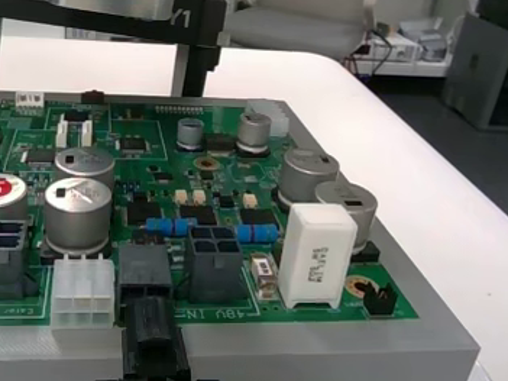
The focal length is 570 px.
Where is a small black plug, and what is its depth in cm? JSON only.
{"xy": [151, 351], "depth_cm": 11.0}
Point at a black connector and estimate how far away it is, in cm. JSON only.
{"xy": [145, 274], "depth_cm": 12.9}
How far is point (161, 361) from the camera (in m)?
0.108
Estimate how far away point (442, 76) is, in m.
2.685
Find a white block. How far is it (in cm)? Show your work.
Position in the image: (314, 252)
Opposite edges: (308, 305), (325, 203)
Size in pixels = √((325 - 308)² + (305 - 203)²) = 103 px
True size ≈ 2.5 cm
Depth = focal length × true size / size in pixels = 570 × 2.5 / 103 = 13.8 cm
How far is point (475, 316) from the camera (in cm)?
36.7
